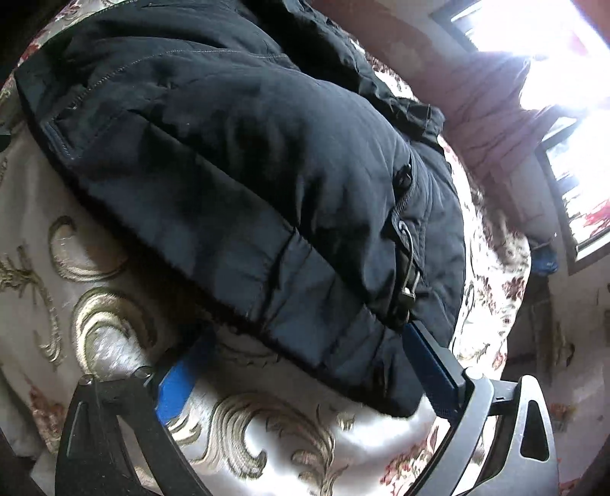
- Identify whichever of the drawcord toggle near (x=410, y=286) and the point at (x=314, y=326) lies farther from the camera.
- the drawcord toggle near (x=410, y=286)
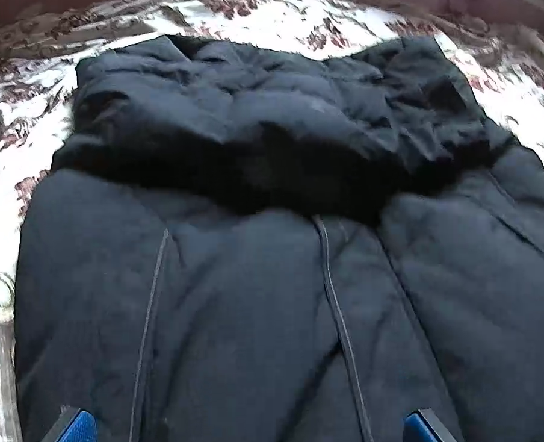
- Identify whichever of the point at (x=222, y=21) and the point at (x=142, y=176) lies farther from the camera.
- the point at (x=222, y=21)
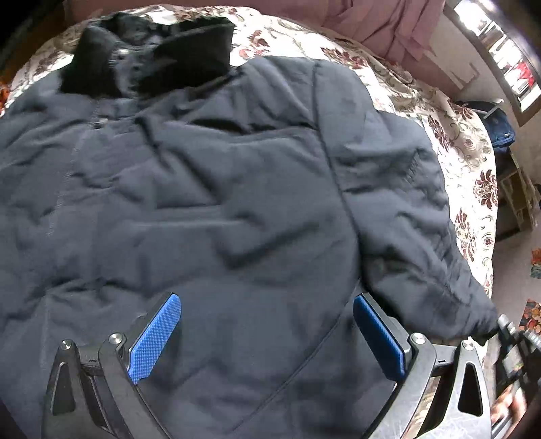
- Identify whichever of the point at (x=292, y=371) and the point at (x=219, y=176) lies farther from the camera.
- the point at (x=219, y=176)
